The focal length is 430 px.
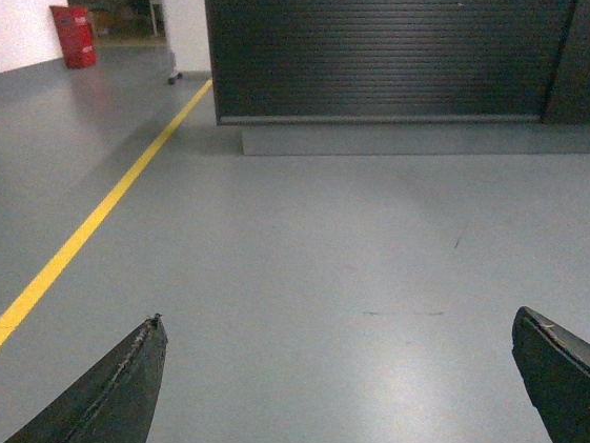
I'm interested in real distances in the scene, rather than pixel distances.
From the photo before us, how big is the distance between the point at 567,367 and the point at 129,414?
0.085 meters

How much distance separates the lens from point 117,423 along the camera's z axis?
0.077 m

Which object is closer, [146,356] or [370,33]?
[146,356]

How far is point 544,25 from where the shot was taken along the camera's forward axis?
154.3 centimetres

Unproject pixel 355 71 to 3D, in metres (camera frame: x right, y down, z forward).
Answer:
(0.231, -0.568, 1.618)

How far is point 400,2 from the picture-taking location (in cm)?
150.6

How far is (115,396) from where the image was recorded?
0.076 metres

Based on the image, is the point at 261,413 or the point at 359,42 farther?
the point at 359,42

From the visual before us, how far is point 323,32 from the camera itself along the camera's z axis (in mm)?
1554

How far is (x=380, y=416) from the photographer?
0.728m

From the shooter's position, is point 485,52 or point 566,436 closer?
point 566,436

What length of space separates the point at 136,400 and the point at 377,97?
66.82 inches

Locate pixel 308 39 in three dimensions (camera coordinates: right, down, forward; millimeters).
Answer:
(51, -663, 1567)

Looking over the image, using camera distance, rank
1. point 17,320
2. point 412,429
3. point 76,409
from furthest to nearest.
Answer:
point 17,320 → point 412,429 → point 76,409

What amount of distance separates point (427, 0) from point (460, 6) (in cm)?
12.0

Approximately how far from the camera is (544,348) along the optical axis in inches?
3.32

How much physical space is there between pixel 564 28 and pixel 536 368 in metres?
1.879

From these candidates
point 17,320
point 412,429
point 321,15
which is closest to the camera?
point 412,429

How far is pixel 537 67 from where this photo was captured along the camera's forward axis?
1.613 m

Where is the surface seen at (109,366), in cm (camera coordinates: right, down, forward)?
(-3.5, 2.8, 8.0)

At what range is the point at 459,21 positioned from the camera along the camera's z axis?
1.537m

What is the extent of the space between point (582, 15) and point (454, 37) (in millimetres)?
442

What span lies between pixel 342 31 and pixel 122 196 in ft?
3.272
